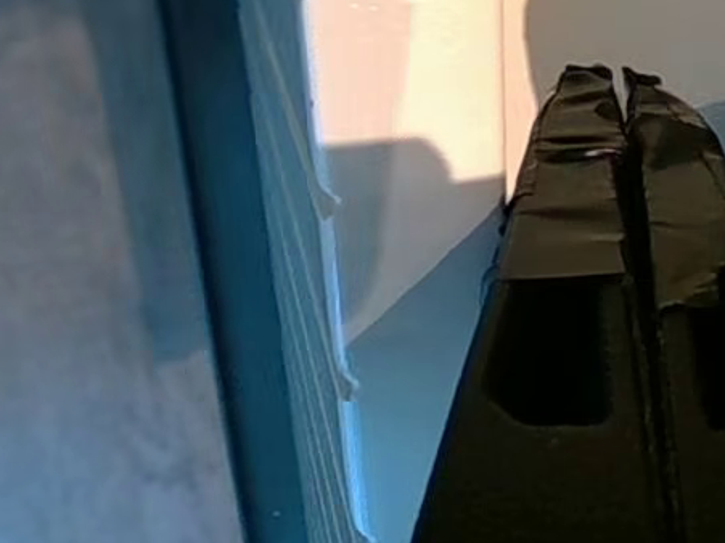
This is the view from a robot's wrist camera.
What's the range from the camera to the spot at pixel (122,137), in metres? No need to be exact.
Its depth is about 0.53 metres.
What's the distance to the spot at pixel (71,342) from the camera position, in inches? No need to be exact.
That's 23 inches.
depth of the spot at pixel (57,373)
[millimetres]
I'd estimate 587 millimetres.
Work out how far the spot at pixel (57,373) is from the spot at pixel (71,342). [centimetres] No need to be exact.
2 centimetres
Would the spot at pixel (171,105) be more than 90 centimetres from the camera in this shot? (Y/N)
N
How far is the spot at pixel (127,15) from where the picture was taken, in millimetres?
496 millimetres from the camera.
